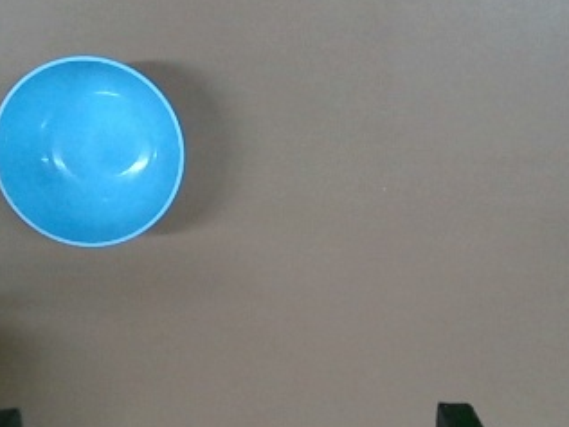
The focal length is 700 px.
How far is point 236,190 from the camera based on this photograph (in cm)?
54.8

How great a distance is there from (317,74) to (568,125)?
19.8cm

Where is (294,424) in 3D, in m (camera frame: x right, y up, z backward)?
(0.008, -0.174, -0.596)

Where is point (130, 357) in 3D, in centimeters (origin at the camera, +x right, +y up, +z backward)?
(-12.6, -11.7, -58.1)

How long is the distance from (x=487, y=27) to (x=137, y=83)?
0.264 m

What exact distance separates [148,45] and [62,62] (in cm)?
7.3

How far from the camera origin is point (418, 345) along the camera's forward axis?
58.0 centimetres

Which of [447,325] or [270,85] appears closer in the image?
[270,85]

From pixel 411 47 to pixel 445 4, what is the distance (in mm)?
41

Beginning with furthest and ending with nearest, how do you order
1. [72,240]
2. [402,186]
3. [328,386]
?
1. [328,386]
2. [402,186]
3. [72,240]

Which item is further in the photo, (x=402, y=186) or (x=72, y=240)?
(x=402, y=186)

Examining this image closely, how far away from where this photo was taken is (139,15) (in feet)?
1.687

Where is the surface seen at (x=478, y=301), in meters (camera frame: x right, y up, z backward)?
(0.156, -0.070, -0.571)

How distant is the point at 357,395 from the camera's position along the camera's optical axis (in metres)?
0.590

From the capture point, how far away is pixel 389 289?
1.864 ft

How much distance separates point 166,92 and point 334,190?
0.492ft

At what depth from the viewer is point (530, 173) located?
0.546 meters

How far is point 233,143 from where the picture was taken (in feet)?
1.767

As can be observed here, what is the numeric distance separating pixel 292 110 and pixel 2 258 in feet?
0.854

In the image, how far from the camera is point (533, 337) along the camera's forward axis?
579 millimetres

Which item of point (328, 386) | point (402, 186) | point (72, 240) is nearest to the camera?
point (72, 240)

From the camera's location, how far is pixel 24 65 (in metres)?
0.523
